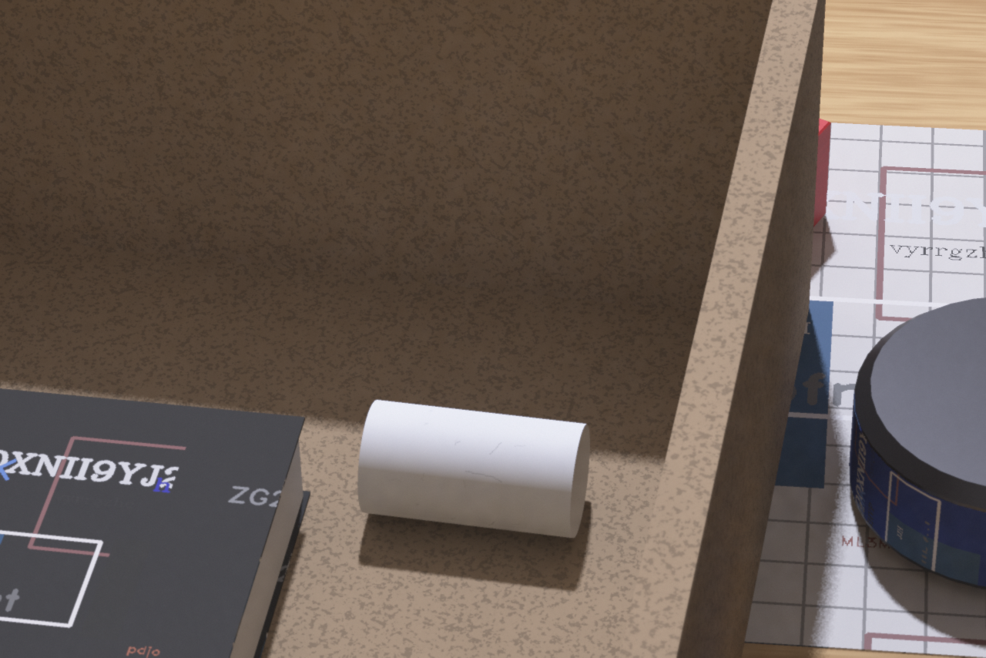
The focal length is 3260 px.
Give me the range from the camera to the surface at <732, 488>. Tell me briefly.
=> Estimated at 0.733m.
Could you check if the surface at <253, 338> is closer to the camera than 0.6m? True or false?
=> False
Which would the camera see as farther away: the surface at <79, 615> or the surface at <286, 170>? Tell me briefly.
=> The surface at <286, 170> is farther.
I need the actual distance from the cylinder at <474, 468> to the surface at <286, 170>, not the on-screen one. Tell me briefly.
=> ~0.126m
